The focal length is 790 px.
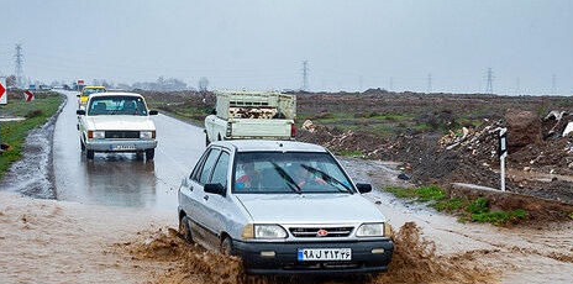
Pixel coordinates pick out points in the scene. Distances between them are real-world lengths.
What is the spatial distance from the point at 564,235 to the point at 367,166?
11465mm

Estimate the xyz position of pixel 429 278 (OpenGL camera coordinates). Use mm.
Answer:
(1587, -1518, -8751)

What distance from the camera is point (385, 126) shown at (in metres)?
41.9

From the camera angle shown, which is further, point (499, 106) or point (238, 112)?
point (499, 106)

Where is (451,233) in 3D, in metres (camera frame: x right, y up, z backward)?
(2.62, -1.46, -12.48)

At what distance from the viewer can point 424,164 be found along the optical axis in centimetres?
2228

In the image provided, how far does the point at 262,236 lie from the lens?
7778mm

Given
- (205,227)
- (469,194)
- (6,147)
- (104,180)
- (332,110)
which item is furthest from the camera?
(332,110)

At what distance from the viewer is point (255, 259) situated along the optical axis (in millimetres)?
7707

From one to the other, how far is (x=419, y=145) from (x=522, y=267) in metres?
16.8

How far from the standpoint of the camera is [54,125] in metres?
39.1

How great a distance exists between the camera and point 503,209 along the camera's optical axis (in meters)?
13.8

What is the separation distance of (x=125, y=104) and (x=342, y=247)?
1676cm

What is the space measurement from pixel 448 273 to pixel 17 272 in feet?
16.3

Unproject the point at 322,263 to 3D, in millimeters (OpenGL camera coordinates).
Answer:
(359, -1197, -7748)

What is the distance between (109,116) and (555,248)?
1474 centimetres

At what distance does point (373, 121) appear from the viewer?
4644cm

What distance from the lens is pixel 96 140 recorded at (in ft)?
70.5

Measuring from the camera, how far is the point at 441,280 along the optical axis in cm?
877

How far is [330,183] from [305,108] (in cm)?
6354

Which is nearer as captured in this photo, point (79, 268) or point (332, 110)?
point (79, 268)

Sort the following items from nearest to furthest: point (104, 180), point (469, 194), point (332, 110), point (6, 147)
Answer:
point (469, 194)
point (104, 180)
point (6, 147)
point (332, 110)

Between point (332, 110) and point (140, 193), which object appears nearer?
point (140, 193)
